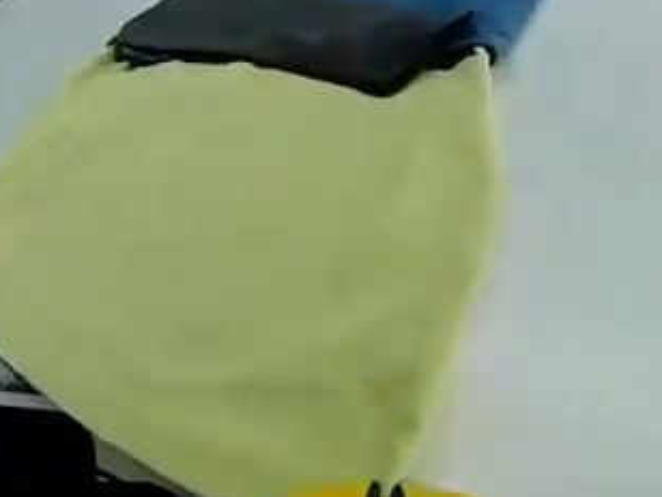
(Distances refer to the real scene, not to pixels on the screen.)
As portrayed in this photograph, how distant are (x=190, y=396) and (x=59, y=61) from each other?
1.403ft

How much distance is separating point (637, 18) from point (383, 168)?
25.2cm

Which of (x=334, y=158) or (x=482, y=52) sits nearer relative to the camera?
(x=334, y=158)

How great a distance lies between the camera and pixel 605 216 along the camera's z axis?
0.493 feet

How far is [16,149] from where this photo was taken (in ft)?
0.913

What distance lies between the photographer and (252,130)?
8.50 inches

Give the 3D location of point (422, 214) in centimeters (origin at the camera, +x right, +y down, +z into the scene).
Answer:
(3.3, -1.3, 16.2)

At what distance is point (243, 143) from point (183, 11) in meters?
0.217

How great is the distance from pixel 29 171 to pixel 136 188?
0.115 metres

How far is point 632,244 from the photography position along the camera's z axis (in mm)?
140

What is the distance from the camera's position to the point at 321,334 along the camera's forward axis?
14.2 cm

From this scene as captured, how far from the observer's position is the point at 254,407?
0.131 metres

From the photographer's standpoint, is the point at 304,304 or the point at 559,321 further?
the point at 304,304

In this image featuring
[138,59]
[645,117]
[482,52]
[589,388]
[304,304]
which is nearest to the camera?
[589,388]

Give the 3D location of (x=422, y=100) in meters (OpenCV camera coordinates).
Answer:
(0.043, -0.073, 0.210)

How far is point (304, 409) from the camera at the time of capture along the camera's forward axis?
0.128m

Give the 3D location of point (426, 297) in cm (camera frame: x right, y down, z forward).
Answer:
(3.0, 1.6, 14.1)

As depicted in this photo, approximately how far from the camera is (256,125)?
217 mm

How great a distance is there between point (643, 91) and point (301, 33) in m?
0.208

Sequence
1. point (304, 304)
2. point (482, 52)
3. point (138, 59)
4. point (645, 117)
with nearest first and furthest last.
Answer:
point (304, 304), point (645, 117), point (482, 52), point (138, 59)

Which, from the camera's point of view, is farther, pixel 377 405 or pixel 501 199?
pixel 501 199

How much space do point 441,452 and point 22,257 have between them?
0.218 metres

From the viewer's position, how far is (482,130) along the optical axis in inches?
7.24
